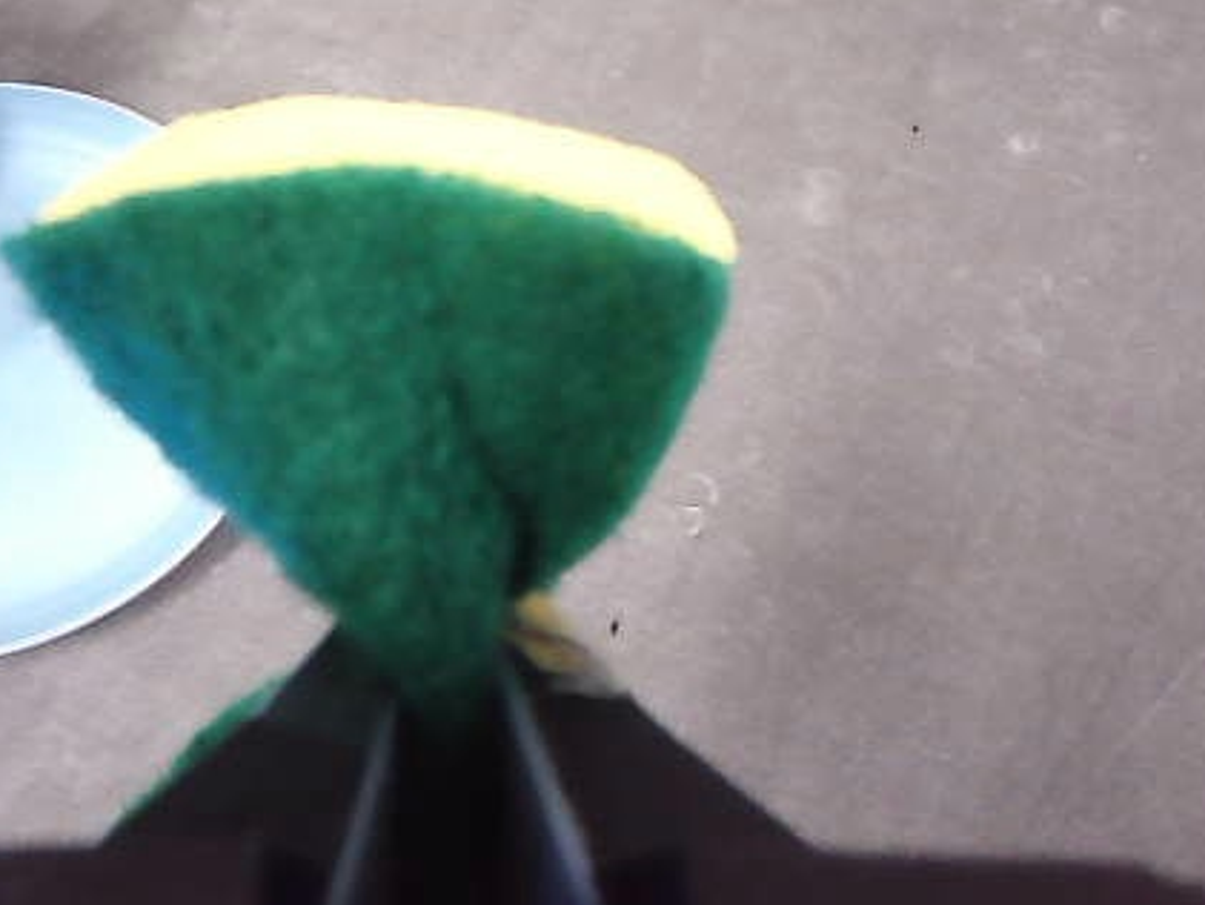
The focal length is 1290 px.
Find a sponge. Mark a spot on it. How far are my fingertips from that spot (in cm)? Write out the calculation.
Where the fingertips would meet: pixel (445, 600), depth ≈ 13.4 cm
Sponge: pixel (413, 327), depth ≈ 9.9 cm
Ahead = object depth - fingertip depth = 9.9 - 13.4 = -3.5 cm
Right of the fingertips ≈ -0.2 cm
Down from the fingertips ≈ -2.8 cm
Total distance = sqrt(ahead^2 + right^2 + down^2) = sqrt((-3.5)^2 + (-0.2)^2 + (-2.8)^2) = 4.5 cm
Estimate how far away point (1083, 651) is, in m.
0.403
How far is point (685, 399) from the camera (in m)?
0.110
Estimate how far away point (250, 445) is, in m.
0.101
